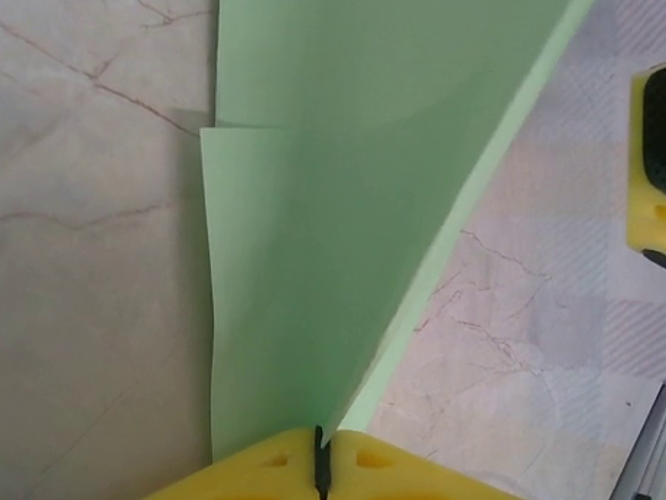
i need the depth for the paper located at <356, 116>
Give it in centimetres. about 8.6 centimetres
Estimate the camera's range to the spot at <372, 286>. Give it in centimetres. about 9.0 centimetres
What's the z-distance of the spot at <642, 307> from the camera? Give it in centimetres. about 40.5 centimetres
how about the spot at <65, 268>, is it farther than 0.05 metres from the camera yes
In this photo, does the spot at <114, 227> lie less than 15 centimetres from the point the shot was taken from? yes
